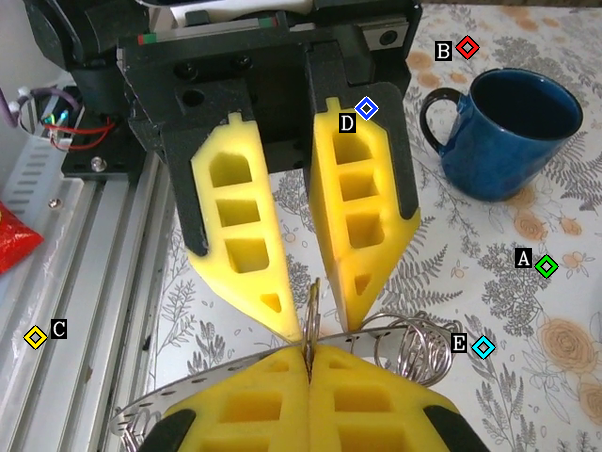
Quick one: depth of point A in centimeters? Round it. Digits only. 31
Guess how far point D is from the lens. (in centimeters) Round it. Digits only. 11
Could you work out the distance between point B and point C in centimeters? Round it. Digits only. 57
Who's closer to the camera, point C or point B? point C
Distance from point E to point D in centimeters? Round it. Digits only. 24
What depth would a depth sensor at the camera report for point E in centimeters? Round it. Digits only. 27
